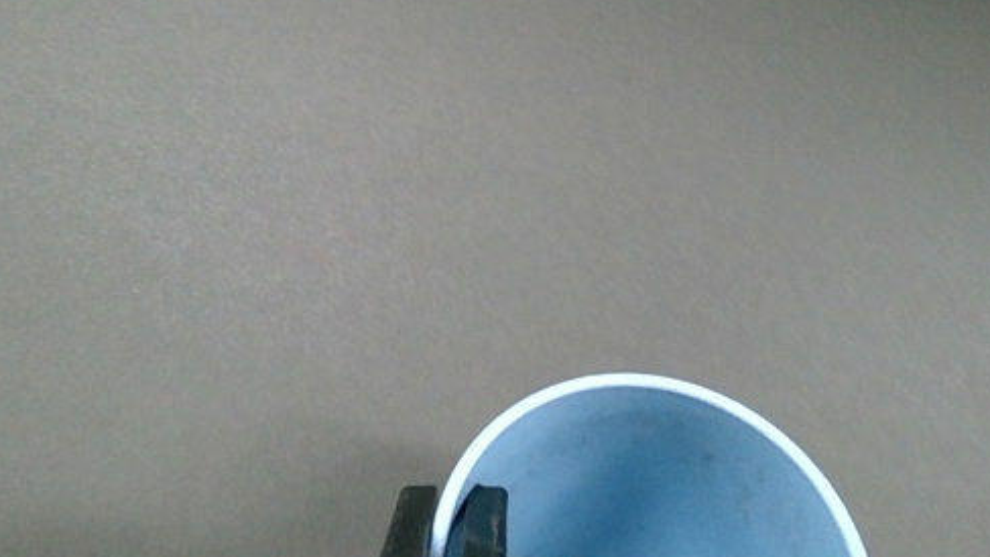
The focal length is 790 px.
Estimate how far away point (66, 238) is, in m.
0.281
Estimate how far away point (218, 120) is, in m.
0.291
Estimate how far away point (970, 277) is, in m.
0.270
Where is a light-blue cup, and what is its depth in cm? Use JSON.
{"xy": [645, 480], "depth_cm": 18.5}
